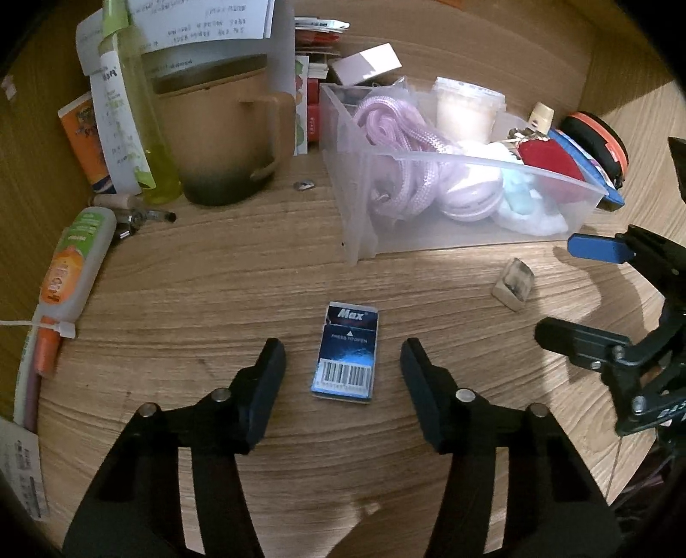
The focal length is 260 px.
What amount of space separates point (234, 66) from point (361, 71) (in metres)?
0.156

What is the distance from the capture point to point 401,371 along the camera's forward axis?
12.1 centimetres

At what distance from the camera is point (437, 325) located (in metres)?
0.143

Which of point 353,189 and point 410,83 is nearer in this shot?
point 353,189

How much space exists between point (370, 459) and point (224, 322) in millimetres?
105

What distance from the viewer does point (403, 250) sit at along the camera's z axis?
168mm

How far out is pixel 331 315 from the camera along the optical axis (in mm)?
133

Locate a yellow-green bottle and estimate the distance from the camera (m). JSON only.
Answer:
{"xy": [141, 128], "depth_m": 0.140}

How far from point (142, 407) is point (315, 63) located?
10.73 inches

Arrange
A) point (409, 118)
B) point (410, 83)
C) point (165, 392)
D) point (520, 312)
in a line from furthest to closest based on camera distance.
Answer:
point (410, 83) → point (409, 118) → point (520, 312) → point (165, 392)

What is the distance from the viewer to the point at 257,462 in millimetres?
95

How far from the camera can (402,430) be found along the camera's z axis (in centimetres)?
10.8

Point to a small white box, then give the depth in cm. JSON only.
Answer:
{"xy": [364, 64], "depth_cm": 20.9}

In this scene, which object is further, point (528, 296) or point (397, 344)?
point (528, 296)

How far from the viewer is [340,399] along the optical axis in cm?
11.3

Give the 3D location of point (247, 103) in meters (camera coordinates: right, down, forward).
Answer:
(-0.062, -0.115, 0.136)

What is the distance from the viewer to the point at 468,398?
0.073m

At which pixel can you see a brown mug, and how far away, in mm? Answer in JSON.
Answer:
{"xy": [223, 141], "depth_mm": 150}

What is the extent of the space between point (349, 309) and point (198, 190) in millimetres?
150

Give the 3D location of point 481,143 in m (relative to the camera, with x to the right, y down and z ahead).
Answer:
(0.120, -0.118, 0.185)
